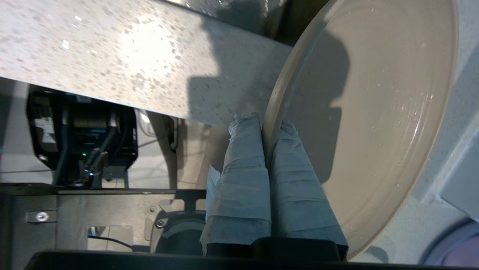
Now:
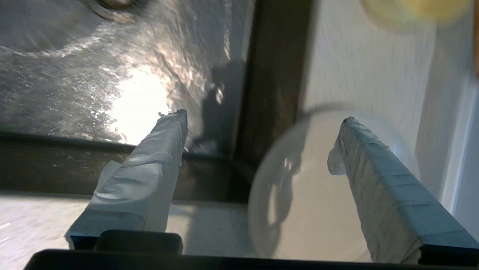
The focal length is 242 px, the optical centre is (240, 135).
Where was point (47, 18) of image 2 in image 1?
out of view
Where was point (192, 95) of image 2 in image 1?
out of view
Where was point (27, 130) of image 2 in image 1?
out of view
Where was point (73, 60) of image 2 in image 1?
out of view
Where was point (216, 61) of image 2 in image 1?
out of view
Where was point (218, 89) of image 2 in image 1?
out of view
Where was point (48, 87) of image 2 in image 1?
out of view
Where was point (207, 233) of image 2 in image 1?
[265, 74]
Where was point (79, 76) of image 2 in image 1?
out of view
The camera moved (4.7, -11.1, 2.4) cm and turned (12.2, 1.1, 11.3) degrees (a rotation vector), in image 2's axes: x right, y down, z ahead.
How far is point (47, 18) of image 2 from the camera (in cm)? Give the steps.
In image 1: out of view, so can't triangulate
Depth ≈ 37.9 cm
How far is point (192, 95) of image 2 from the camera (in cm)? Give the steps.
In image 1: out of view, so can't triangulate
Depth ≈ 43.1 cm
